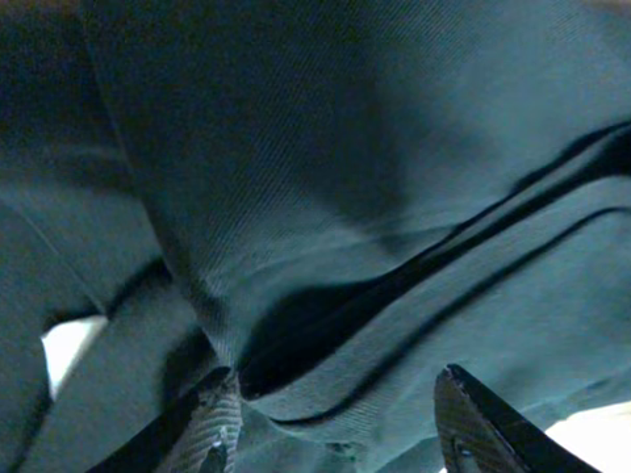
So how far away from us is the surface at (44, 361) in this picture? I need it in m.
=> 0.137 m
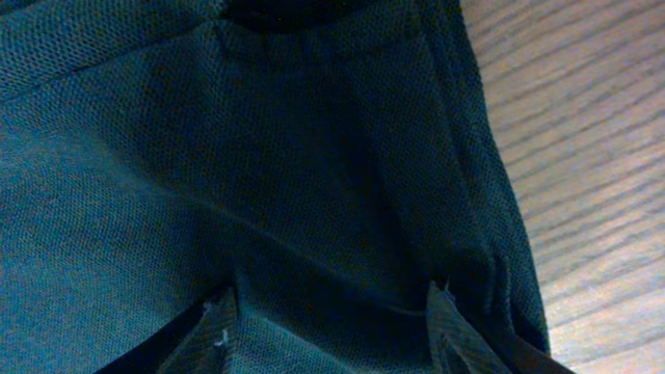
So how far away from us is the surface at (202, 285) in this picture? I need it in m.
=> 0.094 m
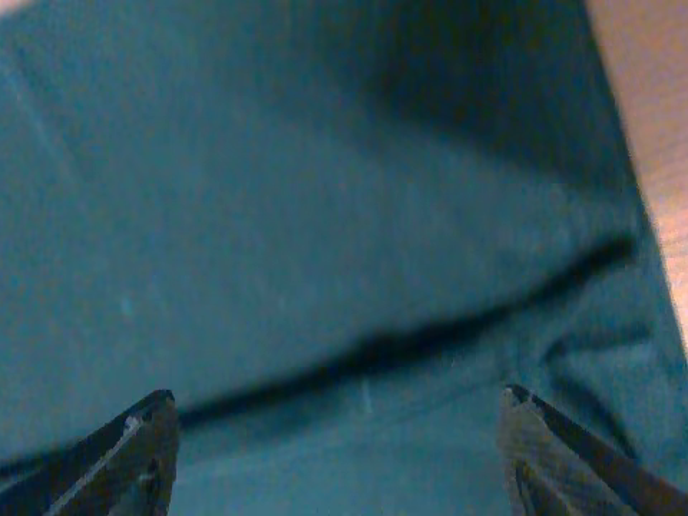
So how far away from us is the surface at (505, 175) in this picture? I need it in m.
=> 0.170 m
